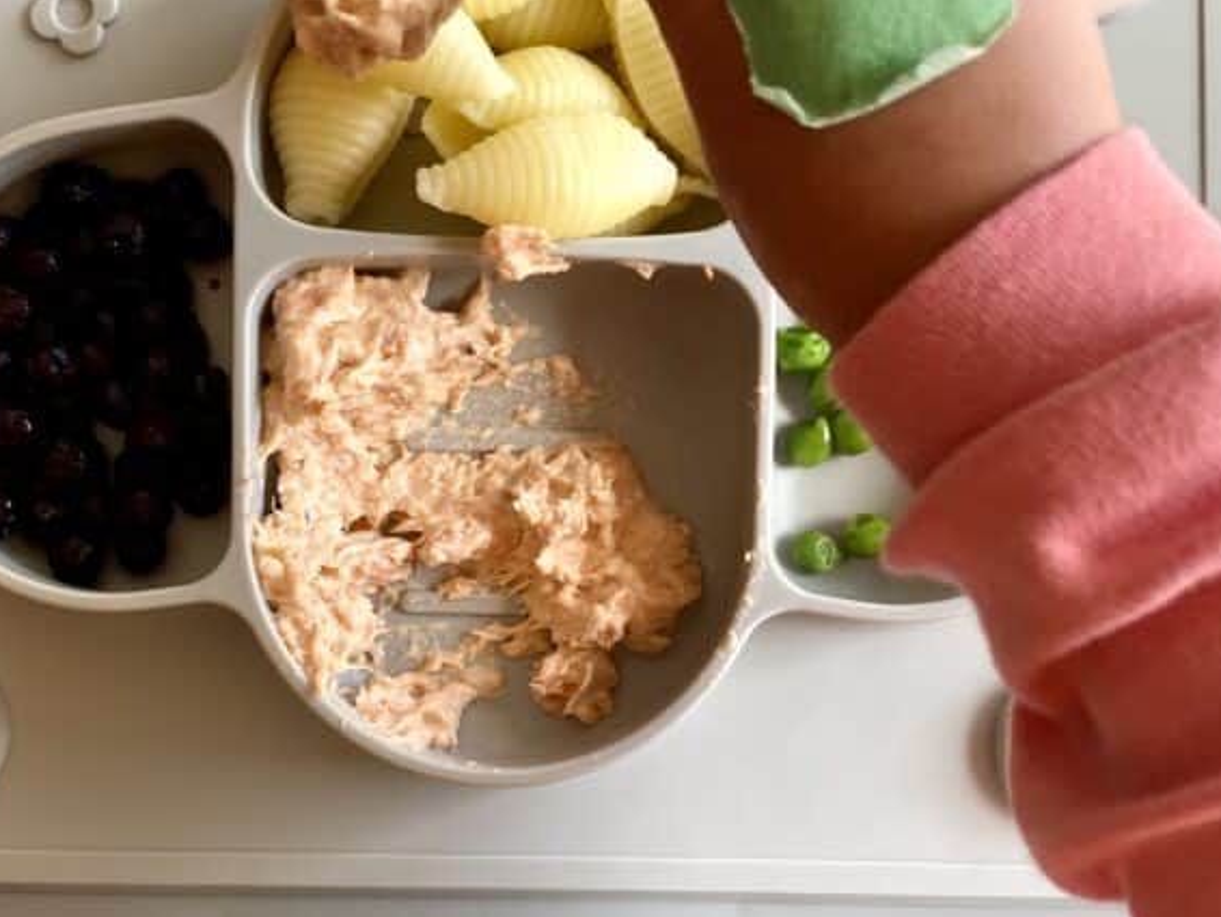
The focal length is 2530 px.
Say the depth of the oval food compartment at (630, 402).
About 45.1 centimetres.
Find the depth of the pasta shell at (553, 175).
About 41.2 centimetres.
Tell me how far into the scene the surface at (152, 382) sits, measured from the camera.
About 43.9 centimetres.
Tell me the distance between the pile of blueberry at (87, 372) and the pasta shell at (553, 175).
About 9.0 centimetres.
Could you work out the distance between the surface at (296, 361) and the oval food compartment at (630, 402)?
About 6.3 centimetres.
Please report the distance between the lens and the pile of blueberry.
About 43.8 centimetres.
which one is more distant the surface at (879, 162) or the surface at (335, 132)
The surface at (335, 132).
